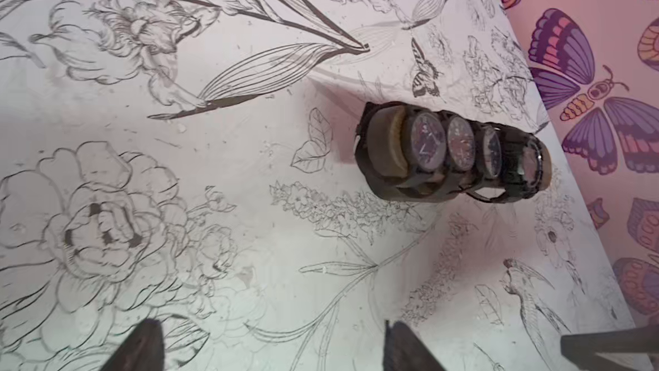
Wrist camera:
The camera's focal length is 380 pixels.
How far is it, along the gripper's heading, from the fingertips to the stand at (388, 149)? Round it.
It's 16 centimetres.
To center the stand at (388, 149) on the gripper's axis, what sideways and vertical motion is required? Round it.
The gripper should go 8 centimetres right and 4 centimetres down.
